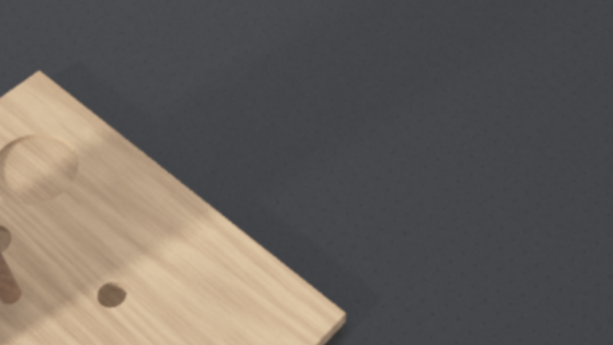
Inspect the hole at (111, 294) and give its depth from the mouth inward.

about 0.9 cm

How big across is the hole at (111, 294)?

about 1.3 cm

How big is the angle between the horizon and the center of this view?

about 56°

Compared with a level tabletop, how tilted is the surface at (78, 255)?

about 0°

